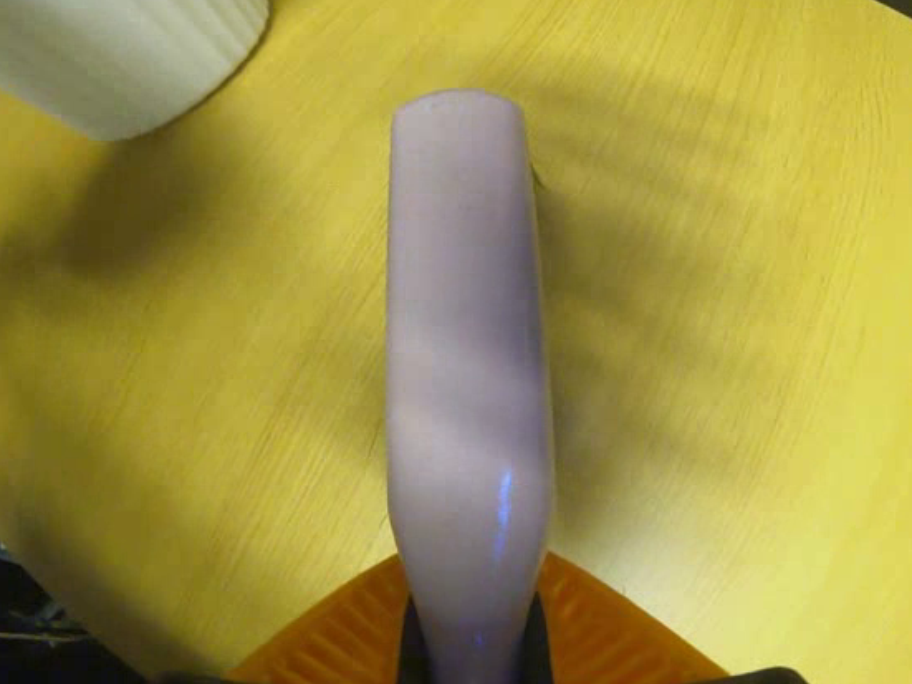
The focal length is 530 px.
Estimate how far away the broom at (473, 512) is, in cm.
10.5
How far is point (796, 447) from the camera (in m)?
0.164
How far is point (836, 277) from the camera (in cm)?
16.5
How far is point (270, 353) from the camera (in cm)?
19.2
